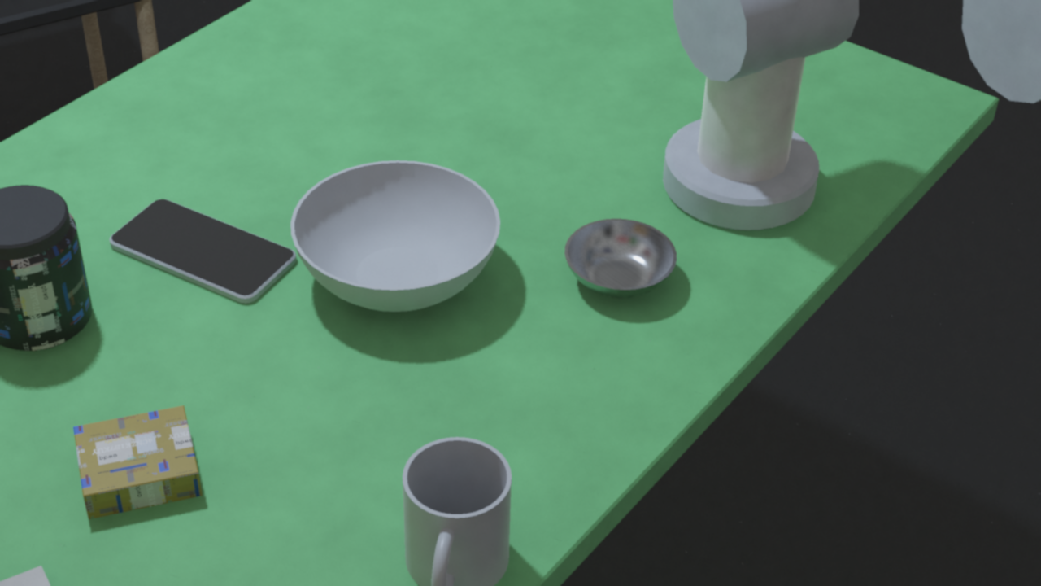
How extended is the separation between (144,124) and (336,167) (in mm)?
201

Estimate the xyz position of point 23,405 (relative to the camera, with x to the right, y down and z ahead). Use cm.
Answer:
(-39.0, 8.8, 124.0)

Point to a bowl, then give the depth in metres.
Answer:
(620, 257), 1.392 metres

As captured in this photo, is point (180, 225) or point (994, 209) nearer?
point (180, 225)

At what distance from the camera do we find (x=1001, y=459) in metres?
2.428

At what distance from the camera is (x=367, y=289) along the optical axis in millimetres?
1268

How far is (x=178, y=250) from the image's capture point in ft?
4.519

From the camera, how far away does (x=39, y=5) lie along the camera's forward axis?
2.484 meters

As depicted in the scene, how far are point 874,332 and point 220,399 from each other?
161.9cm

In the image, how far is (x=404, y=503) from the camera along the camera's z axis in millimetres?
1084

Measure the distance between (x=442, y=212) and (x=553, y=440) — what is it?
27.1 centimetres

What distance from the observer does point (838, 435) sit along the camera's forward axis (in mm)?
2457

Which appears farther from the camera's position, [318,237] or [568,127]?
[568,127]

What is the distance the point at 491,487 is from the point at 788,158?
49.9 cm

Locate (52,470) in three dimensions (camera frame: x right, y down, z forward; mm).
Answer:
(-352, 133, 1190)

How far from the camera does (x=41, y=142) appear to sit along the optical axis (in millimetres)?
1508

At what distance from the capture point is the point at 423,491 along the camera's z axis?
1.126m

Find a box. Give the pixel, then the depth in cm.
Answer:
(137, 461), 116.3 cm

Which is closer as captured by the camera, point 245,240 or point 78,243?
point 78,243
